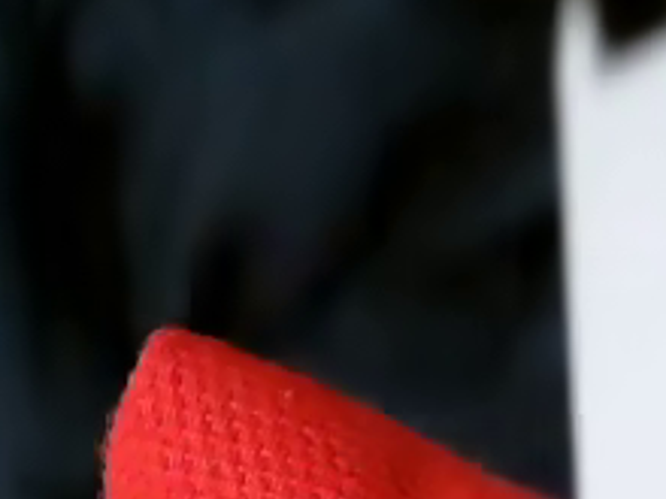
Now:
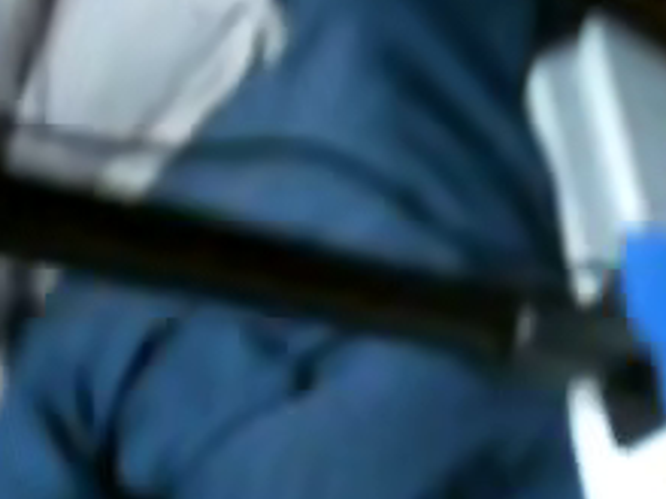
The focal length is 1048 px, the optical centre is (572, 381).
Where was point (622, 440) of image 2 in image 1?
[614, 41]
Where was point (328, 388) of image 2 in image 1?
[294, 15]
